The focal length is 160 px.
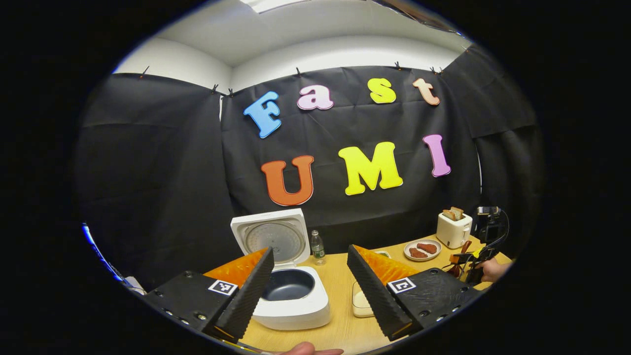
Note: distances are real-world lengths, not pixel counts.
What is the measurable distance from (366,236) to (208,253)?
895 millimetres

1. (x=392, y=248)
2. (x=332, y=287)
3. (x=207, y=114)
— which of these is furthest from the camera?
(x=207, y=114)

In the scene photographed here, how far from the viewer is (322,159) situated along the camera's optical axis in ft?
2.78

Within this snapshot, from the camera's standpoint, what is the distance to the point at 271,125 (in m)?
0.89

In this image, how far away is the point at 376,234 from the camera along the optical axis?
0.79 m

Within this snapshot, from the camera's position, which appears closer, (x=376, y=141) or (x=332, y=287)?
(x=332, y=287)

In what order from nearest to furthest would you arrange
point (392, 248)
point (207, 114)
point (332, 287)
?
1. point (332, 287)
2. point (392, 248)
3. point (207, 114)

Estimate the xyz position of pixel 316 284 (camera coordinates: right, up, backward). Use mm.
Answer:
(5, -336, -353)

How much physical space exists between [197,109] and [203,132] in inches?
7.41

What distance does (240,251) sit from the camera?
2.666 feet

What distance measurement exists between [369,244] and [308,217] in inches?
15.57

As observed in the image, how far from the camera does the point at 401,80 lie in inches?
29.15

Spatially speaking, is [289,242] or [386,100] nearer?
[289,242]

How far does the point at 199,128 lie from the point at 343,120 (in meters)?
0.86

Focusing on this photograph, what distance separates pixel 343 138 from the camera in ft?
2.73

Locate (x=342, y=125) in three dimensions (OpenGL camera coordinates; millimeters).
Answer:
(155, 342, -833)

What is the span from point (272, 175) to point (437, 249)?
96.2 centimetres

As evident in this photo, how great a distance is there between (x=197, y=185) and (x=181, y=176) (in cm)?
11.2

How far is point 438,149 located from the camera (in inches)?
27.83

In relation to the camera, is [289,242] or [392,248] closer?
[289,242]

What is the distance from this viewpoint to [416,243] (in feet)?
1.90

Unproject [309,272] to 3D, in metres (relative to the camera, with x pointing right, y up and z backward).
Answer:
(-0.018, -0.341, -0.427)

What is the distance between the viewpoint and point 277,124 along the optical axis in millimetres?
885
